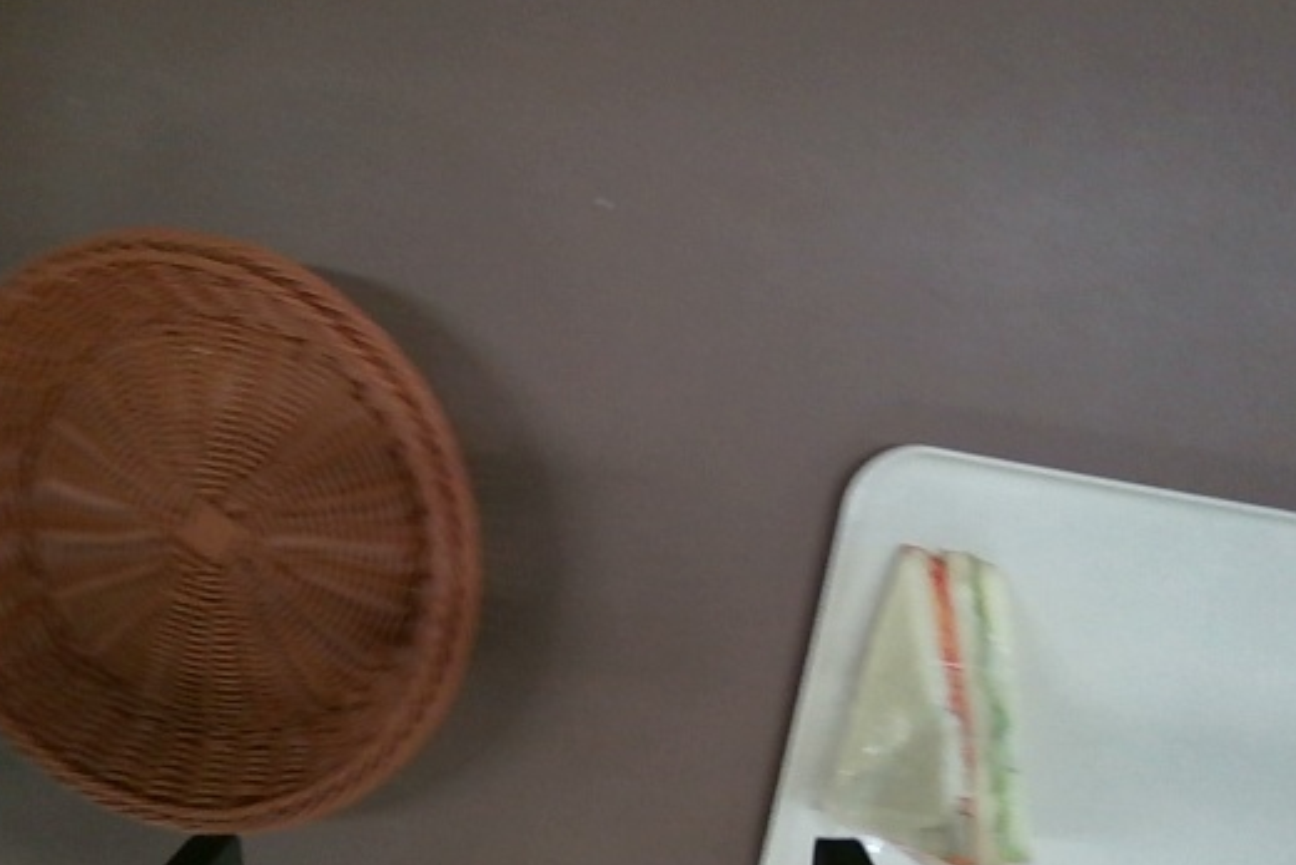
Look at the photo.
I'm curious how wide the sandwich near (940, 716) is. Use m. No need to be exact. around 0.08 metres
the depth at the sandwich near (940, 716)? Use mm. around 482 millimetres
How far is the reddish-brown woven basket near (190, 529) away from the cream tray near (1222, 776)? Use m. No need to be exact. around 0.53 metres
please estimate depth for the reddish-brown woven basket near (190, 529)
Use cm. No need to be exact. around 50 centimetres
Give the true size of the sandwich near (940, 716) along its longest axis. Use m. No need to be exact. around 0.16 metres
